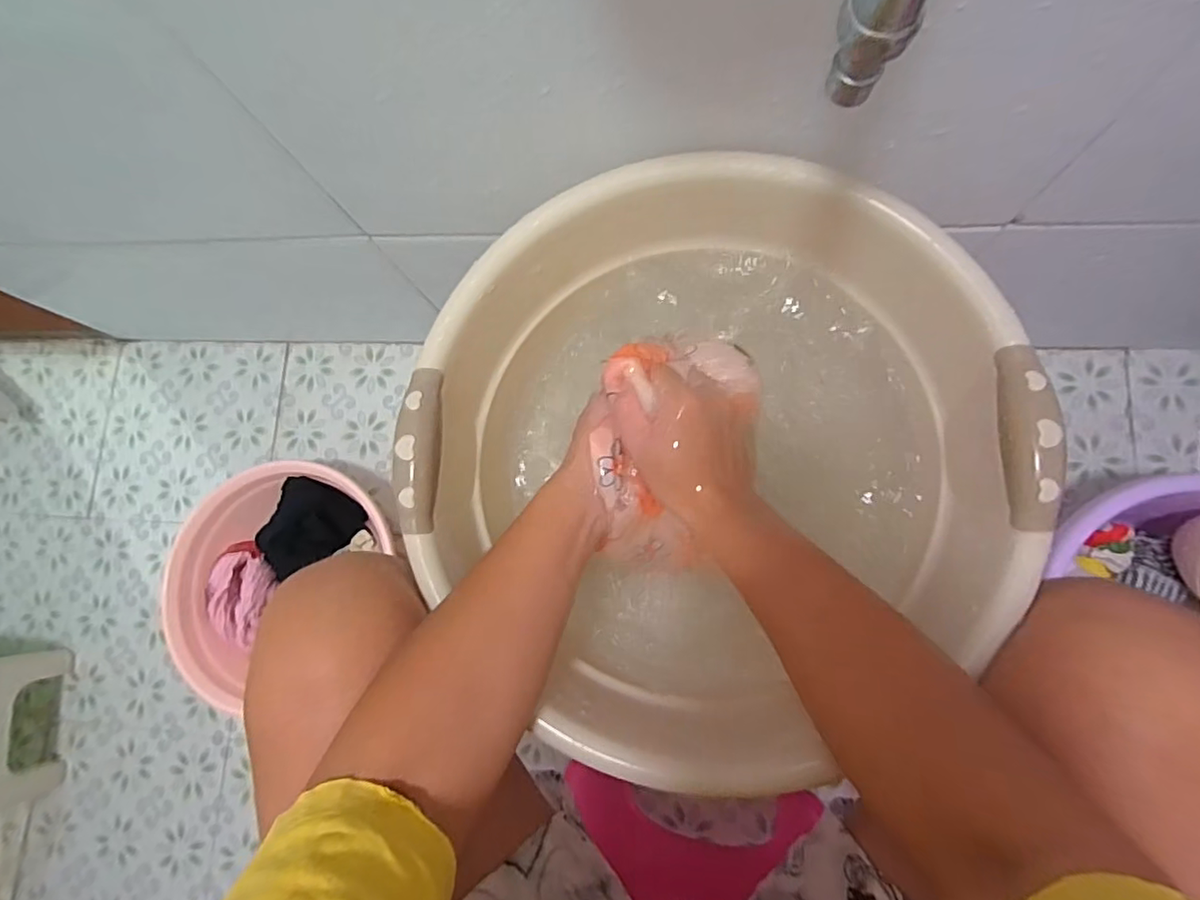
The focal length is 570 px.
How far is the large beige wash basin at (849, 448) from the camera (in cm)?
43.3
